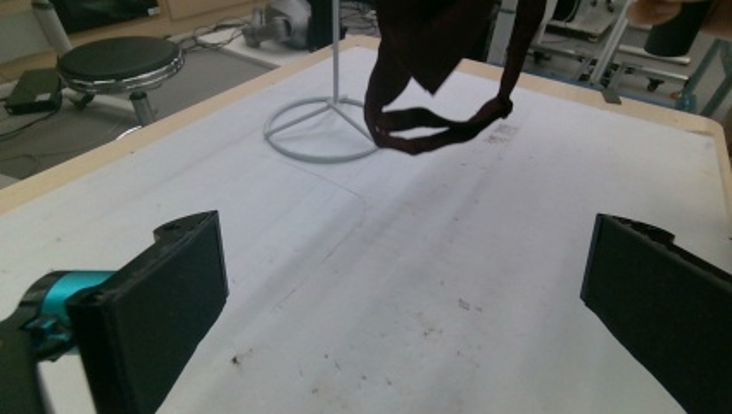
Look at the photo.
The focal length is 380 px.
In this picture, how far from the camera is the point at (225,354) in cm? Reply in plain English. The camera is 21.9 cm from the point at (225,354).
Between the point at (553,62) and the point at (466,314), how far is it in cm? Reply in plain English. ~251.3 cm
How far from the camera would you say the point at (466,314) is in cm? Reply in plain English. The depth is 24.4 cm.
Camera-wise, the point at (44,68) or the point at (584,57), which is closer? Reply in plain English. I'd say the point at (44,68).
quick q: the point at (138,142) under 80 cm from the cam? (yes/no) yes
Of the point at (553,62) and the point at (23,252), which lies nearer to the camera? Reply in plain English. That would be the point at (23,252).
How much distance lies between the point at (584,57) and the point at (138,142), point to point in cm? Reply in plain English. Around 262.7 cm, point to point.
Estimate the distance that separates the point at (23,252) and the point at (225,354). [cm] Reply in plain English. Looks like 18.4 cm.
